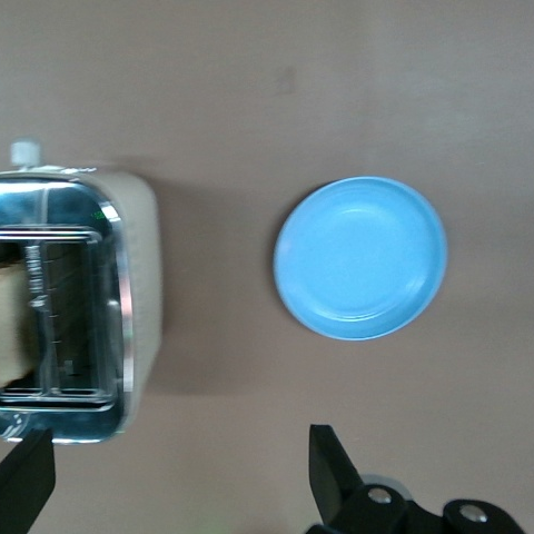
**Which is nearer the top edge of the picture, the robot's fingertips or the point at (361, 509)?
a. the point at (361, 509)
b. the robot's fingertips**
b

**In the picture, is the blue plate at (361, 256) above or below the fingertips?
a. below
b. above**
b

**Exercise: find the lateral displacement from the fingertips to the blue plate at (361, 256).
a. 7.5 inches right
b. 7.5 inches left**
a

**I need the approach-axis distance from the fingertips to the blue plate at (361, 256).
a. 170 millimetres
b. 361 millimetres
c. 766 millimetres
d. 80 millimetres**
b

